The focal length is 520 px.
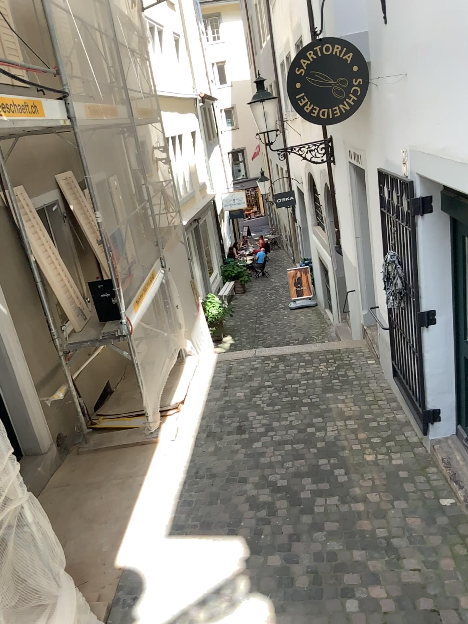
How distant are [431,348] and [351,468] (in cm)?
118

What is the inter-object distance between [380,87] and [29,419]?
417 cm

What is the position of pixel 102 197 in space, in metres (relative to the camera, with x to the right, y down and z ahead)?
(-1.23, -1.05, 4.81)

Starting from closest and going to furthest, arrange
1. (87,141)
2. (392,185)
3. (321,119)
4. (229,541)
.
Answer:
1. (229,541)
2. (321,119)
3. (392,185)
4. (87,141)

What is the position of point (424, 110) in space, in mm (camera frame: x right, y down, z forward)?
(1086, -1150, 2977)

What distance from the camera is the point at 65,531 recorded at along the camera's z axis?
3986mm

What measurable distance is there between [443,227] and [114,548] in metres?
3.23

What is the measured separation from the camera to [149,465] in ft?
15.8

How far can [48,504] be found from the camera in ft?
14.4

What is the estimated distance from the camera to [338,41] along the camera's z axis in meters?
3.77

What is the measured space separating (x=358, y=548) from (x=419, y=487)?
82cm

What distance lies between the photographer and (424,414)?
4.23 meters

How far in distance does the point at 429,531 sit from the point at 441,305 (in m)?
1.55

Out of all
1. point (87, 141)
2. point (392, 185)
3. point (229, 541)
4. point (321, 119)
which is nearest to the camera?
point (229, 541)

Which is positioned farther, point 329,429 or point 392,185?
point 329,429

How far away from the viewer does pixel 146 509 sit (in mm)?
4082

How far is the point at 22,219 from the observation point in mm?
4770

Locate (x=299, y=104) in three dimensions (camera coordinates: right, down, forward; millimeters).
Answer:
(494, -1565, 3953)

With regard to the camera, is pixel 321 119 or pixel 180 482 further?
pixel 180 482

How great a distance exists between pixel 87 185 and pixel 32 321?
1.39 metres

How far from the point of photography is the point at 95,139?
15.9ft

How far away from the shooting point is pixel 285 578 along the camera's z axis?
315 centimetres
